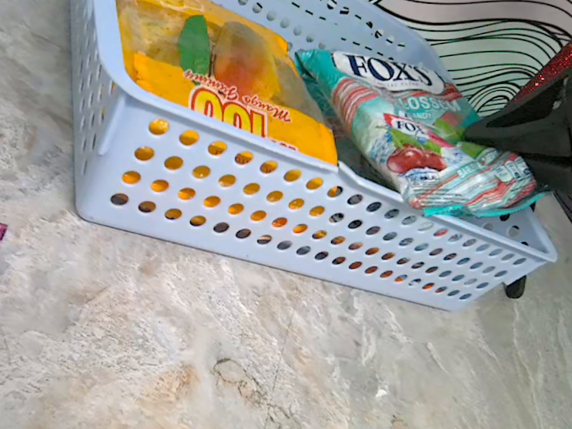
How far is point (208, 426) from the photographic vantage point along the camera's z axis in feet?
0.76

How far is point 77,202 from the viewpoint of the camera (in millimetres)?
257

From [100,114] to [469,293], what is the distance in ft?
1.02

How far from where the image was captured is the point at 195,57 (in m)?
0.30

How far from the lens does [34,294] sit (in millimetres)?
218

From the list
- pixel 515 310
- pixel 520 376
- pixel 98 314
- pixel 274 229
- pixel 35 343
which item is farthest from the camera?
pixel 515 310

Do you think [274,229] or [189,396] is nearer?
[189,396]

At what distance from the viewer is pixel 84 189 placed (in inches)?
9.81

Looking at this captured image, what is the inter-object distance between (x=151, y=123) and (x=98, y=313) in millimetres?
85

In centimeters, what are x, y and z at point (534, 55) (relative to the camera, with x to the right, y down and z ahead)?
(32.6, -18.9, 77.4)

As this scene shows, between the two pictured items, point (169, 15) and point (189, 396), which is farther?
point (169, 15)

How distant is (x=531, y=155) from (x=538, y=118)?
2.2 centimetres

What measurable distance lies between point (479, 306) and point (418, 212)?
0.19 metres

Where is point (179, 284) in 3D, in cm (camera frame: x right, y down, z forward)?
(-5.9, 3.7, 27.4)

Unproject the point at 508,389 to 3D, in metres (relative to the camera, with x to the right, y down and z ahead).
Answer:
(0.176, 0.134, 0.420)

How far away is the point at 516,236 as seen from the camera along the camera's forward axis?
16.74 inches

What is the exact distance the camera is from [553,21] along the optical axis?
74.6 centimetres

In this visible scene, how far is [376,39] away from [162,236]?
350mm

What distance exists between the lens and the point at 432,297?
413 mm

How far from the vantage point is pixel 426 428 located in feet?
1.08

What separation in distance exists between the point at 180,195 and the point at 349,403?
149mm

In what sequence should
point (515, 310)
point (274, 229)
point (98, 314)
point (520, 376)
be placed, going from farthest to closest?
point (515, 310), point (520, 376), point (274, 229), point (98, 314)

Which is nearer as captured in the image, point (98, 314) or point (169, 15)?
point (98, 314)
